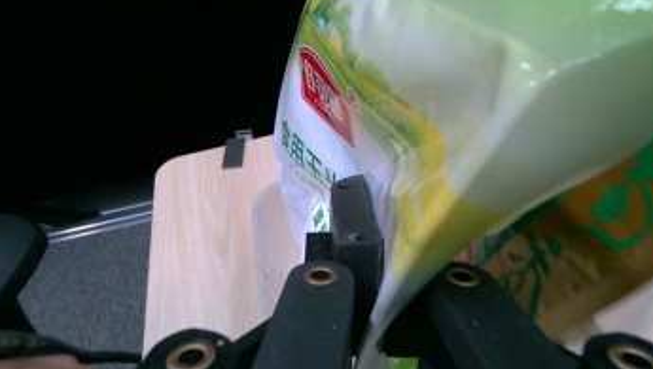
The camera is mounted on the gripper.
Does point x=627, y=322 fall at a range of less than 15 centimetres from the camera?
No
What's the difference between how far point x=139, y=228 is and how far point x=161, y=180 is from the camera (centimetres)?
77.4
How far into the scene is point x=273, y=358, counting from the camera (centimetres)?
5.3
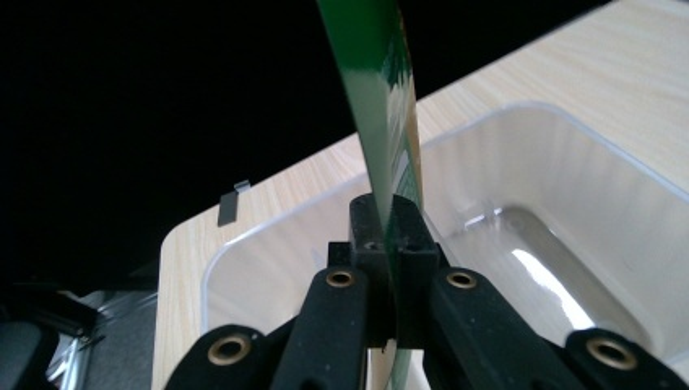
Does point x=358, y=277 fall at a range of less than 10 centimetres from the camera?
Yes
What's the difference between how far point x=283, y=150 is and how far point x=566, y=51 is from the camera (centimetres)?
58.4
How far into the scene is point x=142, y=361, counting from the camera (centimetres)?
106.2
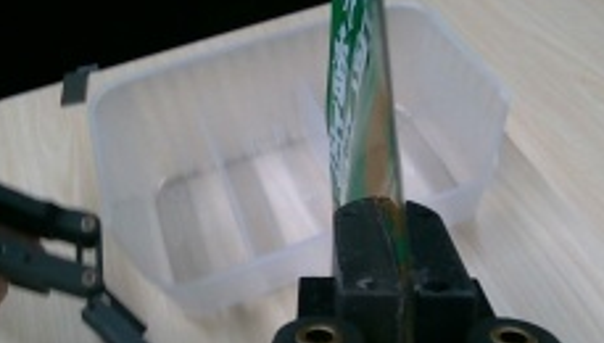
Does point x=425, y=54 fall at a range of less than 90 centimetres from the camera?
Yes
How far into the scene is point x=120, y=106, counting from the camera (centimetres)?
37.8
